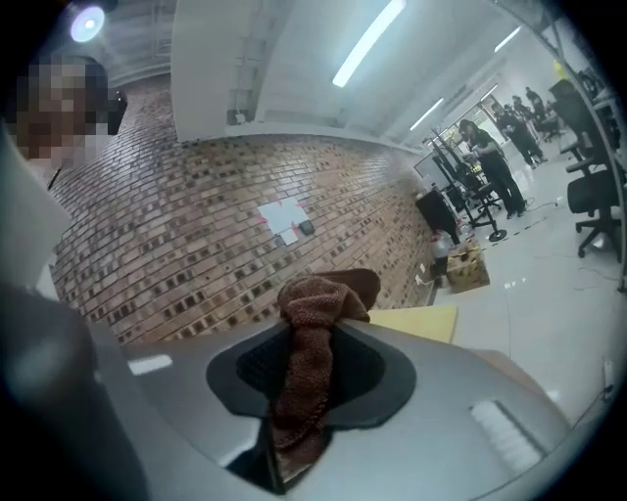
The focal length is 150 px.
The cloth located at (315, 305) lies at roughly 0.10 metres from the camera.
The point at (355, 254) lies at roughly 1.13 metres from the camera.
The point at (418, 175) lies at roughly 3.00 metres from the camera.
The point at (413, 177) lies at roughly 2.80 metres from the camera.
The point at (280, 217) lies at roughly 0.96 metres from the camera.
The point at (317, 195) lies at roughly 1.19 metres from the camera.
